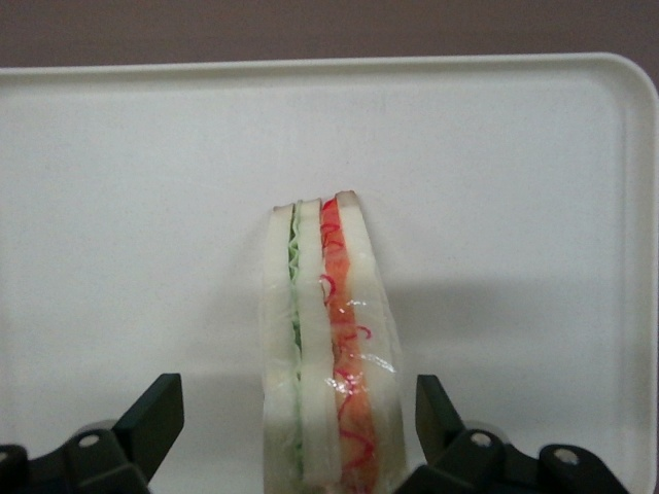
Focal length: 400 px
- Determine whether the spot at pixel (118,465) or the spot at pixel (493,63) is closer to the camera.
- the spot at pixel (118,465)
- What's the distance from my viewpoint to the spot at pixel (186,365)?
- approx. 223 mm
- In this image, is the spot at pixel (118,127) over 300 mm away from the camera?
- no
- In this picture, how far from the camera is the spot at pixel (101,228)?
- approx. 217 mm
